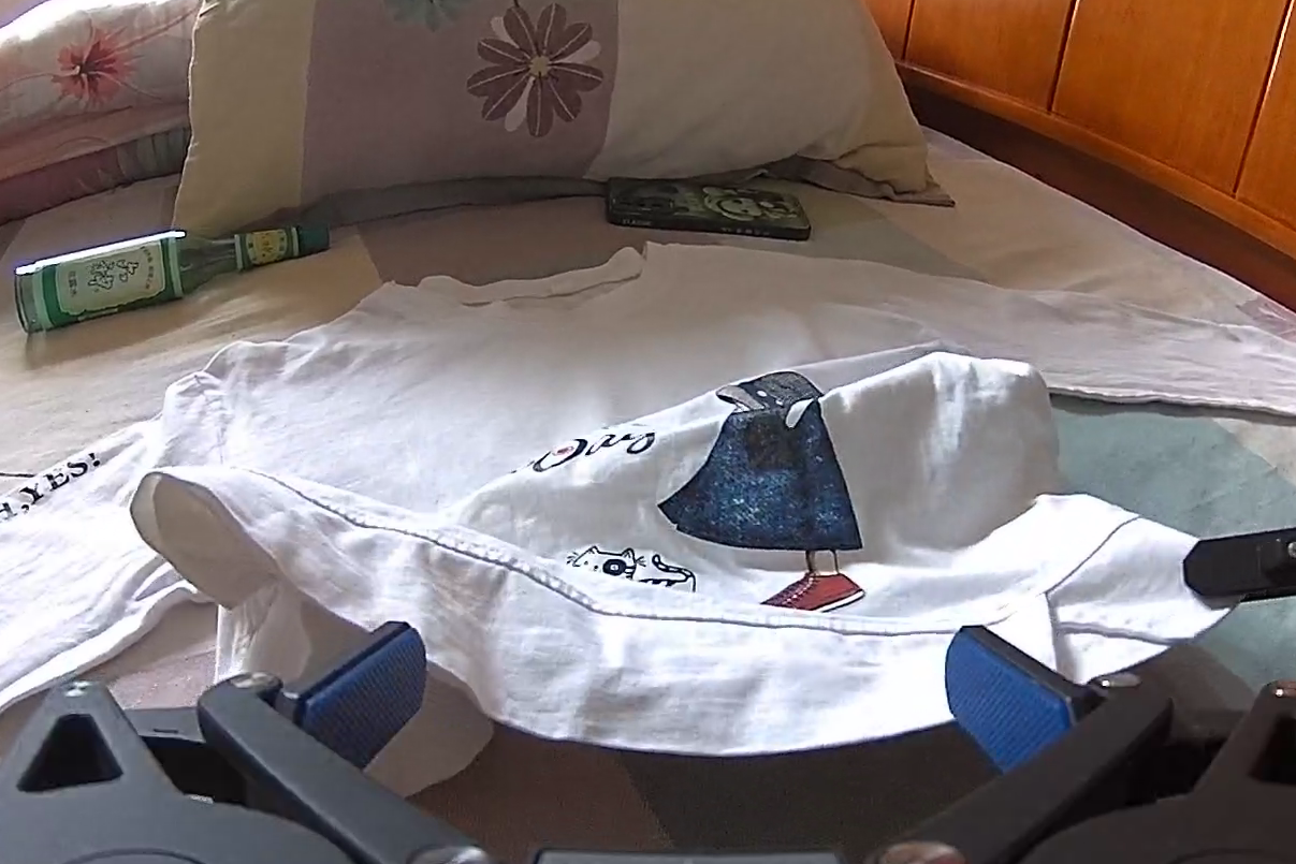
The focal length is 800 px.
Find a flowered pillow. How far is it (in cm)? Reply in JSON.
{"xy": [525, 41], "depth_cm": 55.5}
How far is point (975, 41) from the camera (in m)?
0.90
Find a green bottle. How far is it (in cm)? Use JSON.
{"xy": [149, 272], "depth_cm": 45.3}
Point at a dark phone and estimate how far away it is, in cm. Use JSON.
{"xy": [708, 209], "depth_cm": 61.9}
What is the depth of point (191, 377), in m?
0.39
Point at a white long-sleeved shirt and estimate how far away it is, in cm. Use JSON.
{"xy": [525, 374], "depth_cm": 41.6}
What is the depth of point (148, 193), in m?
0.64
